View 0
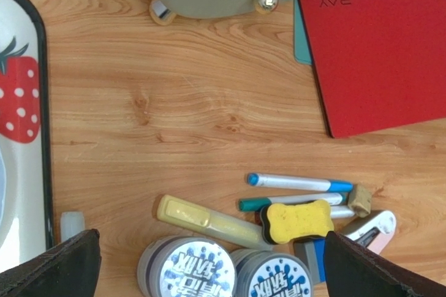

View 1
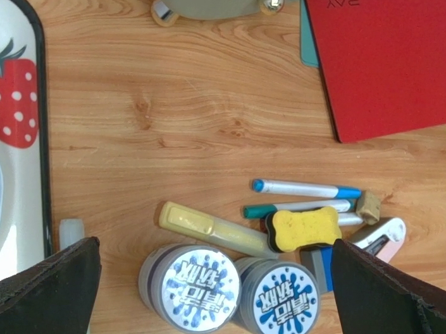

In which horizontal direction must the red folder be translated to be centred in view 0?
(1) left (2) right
(1) left
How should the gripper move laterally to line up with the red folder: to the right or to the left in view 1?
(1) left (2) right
(2) right
